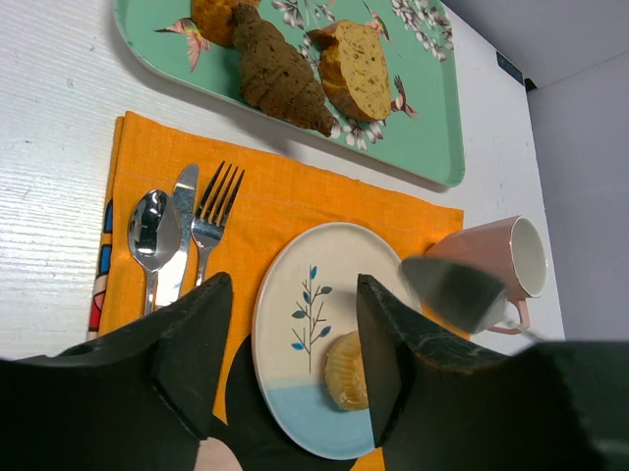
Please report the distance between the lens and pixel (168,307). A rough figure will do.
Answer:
Around 11 centimeters.
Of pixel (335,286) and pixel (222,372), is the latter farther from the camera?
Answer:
Nope.
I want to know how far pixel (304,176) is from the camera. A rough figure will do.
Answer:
Around 36 centimeters.
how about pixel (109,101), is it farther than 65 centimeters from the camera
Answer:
Nope.
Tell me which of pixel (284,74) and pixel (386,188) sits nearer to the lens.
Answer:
Pixel (284,74).
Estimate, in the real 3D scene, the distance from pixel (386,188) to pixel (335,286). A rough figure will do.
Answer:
Around 15 centimeters.
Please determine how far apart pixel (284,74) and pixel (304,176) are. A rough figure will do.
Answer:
Around 9 centimeters.
